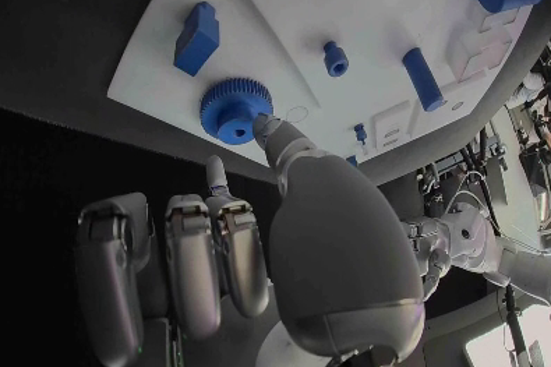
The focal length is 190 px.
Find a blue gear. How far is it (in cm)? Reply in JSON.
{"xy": [235, 109], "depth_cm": 12.9}
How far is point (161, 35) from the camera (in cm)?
8.1
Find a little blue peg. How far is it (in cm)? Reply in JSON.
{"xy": [338, 56], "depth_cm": 9.0}
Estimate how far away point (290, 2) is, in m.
0.072
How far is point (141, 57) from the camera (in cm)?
8.8
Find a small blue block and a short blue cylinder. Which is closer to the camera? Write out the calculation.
Small blue block: pixel (194, 36), depth ≈ 6.6 cm
Short blue cylinder: pixel (423, 78), depth ≈ 9.8 cm
Comparison: 6.6 < 9.8
Closer to the camera: small blue block
